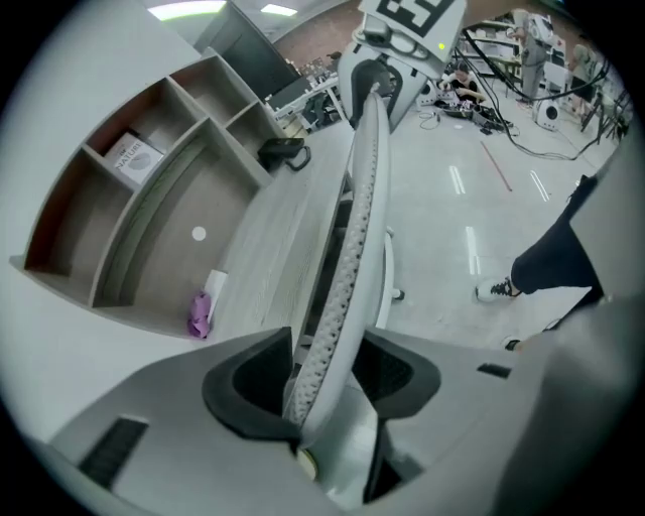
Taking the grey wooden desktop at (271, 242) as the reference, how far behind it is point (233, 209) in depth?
16.0 cm

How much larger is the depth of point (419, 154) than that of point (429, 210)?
22.2 cm

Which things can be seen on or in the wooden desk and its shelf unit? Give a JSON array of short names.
["white box or book with the word NATURE", "black object", "purple object"]

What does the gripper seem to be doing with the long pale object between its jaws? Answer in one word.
Gripping

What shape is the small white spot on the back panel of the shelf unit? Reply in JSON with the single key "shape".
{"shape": "round"}

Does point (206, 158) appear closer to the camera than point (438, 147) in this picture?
Yes

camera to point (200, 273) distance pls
46.9 cm

